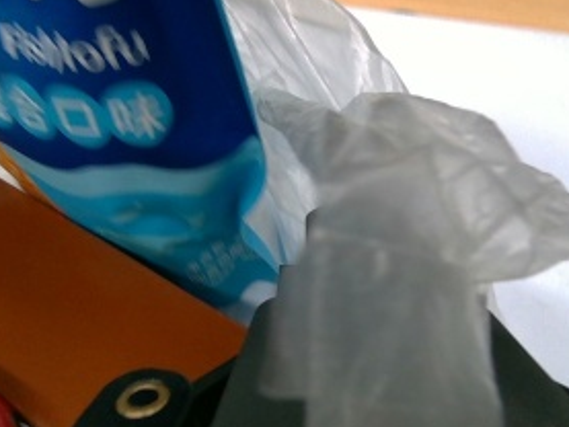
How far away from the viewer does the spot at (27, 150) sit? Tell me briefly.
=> From where the picture was taken, the spot at (27, 150) is about 0.127 m away.
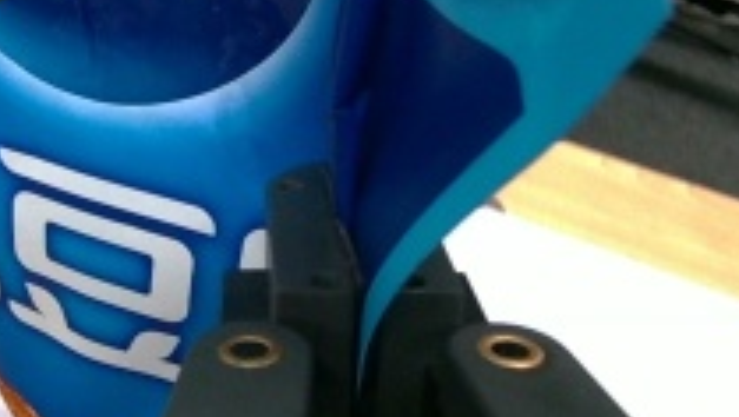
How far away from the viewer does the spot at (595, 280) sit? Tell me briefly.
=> From where the picture was taken, the spot at (595, 280) is about 0.361 m away.
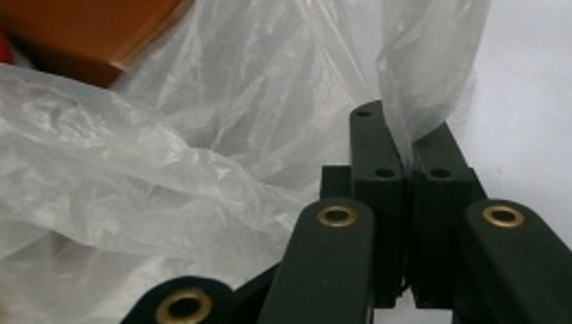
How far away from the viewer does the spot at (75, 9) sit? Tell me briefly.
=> From where the picture was taken, the spot at (75, 9) is about 0.142 m away.
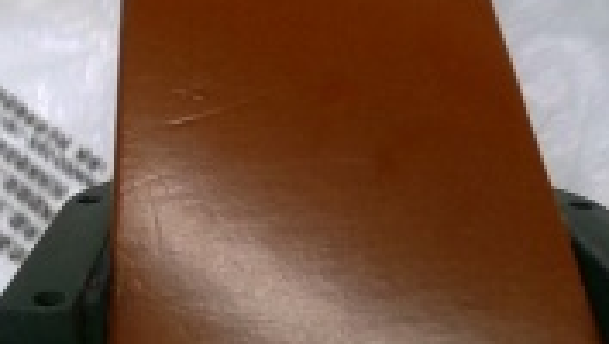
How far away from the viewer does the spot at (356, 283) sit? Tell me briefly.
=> From where the picture was taken, the spot at (356, 283) is about 0.083 m away.
